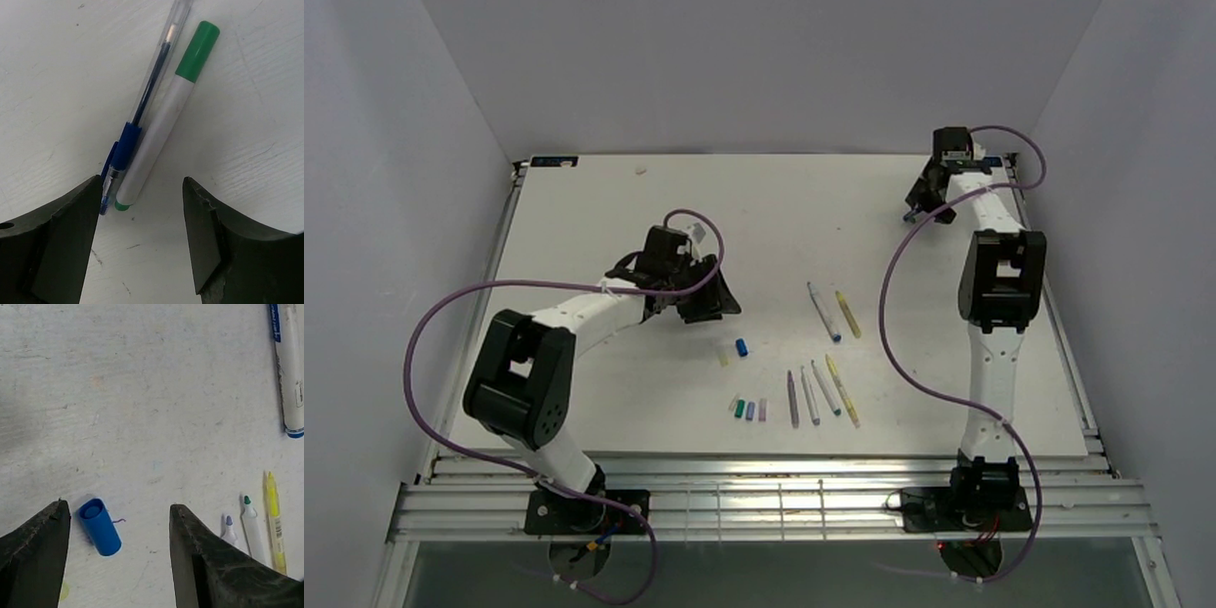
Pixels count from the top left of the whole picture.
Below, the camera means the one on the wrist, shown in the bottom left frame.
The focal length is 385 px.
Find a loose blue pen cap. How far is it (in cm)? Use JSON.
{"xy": [100, 527], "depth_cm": 20.7}
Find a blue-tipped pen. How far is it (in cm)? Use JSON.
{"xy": [286, 339], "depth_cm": 25.0}
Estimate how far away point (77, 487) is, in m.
0.206
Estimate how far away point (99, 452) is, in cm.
20.7
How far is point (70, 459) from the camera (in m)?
0.198
